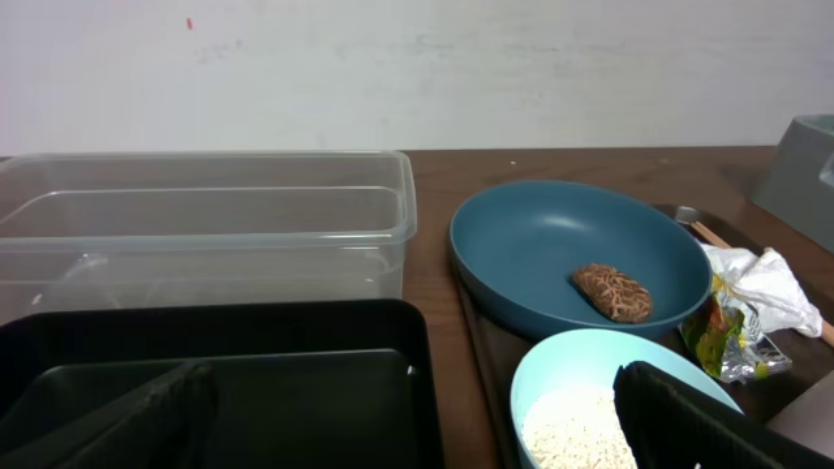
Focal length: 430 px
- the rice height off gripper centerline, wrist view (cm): down 13.3
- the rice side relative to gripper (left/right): right
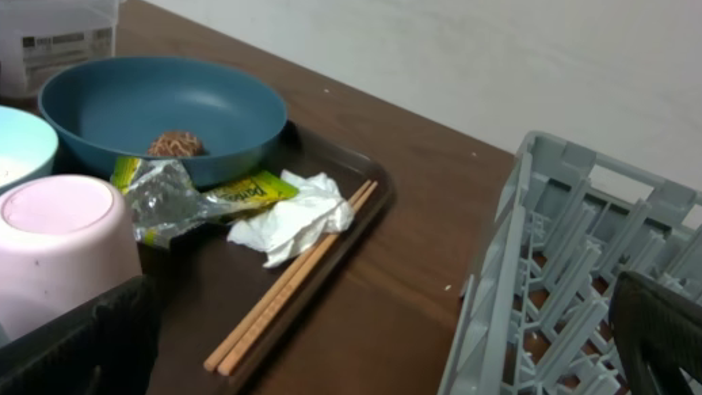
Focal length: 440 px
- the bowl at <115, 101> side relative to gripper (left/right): left
